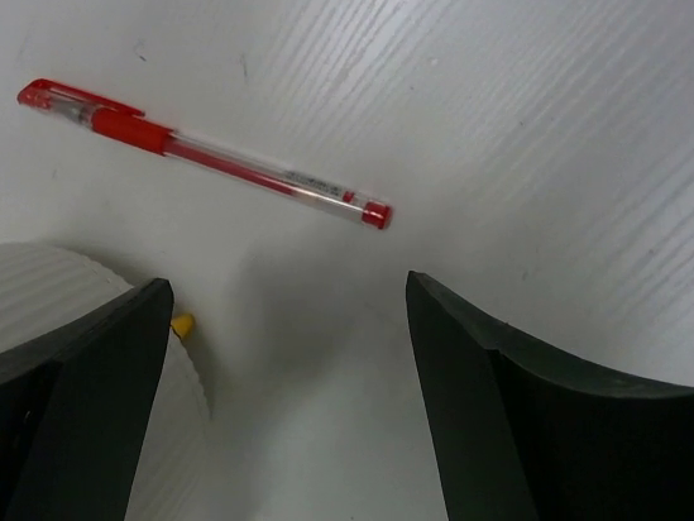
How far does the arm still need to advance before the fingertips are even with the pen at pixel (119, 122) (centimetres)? Around 6.8cm
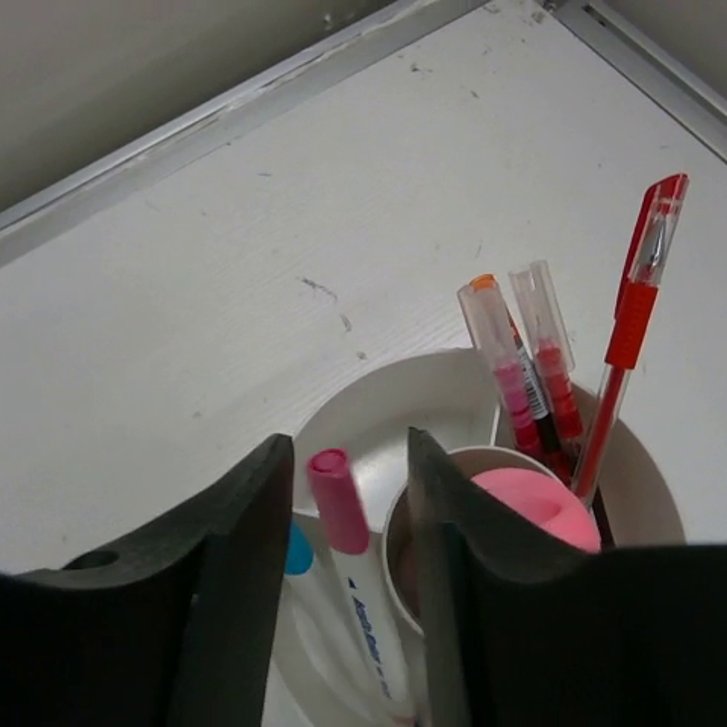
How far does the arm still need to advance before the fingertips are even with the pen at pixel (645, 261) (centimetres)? Around 7.5cm
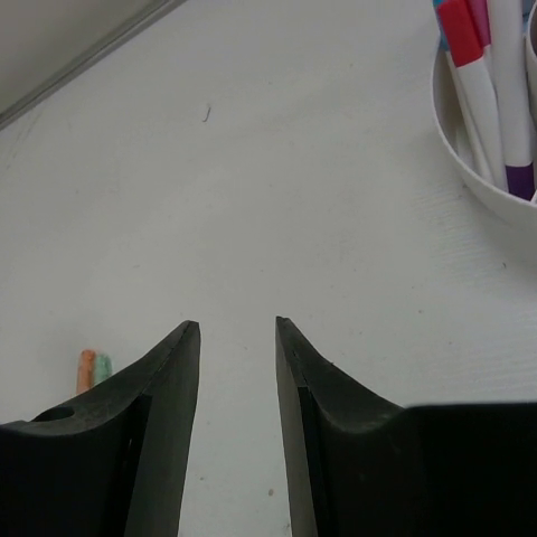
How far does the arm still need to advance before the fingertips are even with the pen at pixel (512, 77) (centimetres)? Around 11.5cm
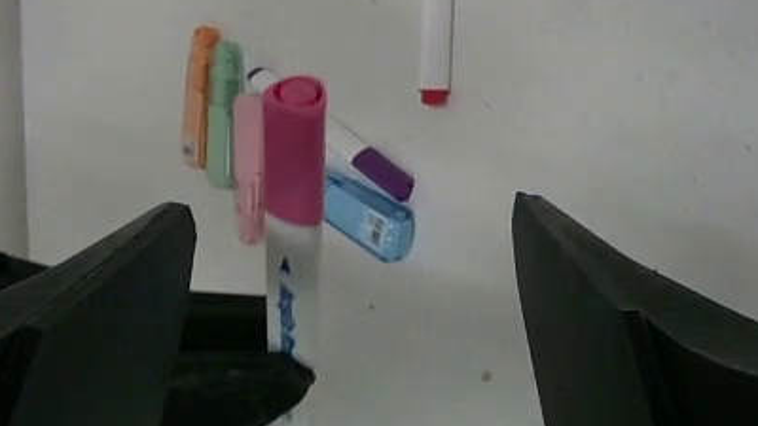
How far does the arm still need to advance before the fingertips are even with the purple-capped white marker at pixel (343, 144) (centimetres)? Around 14.3cm
